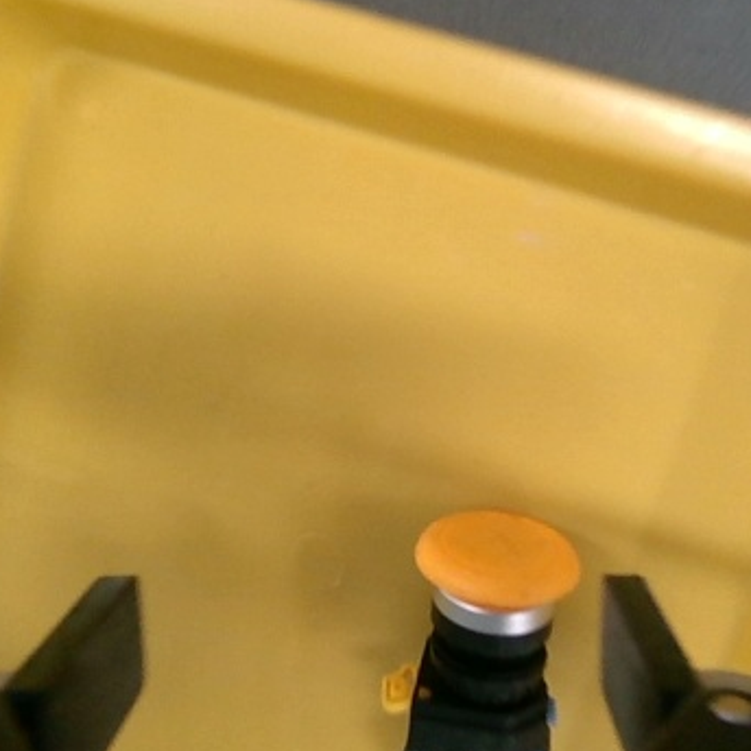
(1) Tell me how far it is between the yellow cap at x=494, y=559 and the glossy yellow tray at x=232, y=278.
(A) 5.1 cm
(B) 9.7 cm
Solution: B
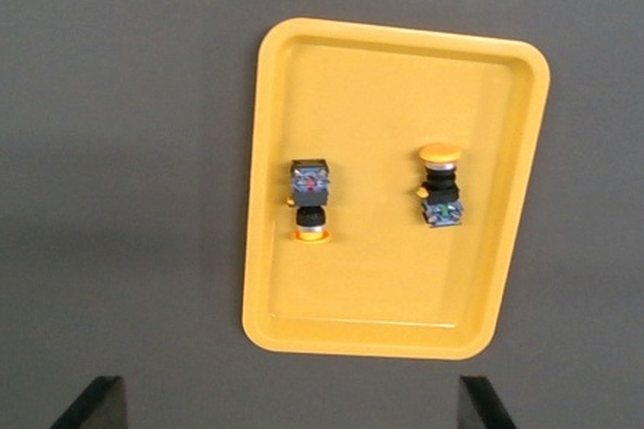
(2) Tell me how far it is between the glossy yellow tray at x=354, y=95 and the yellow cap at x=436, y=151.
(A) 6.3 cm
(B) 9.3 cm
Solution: B
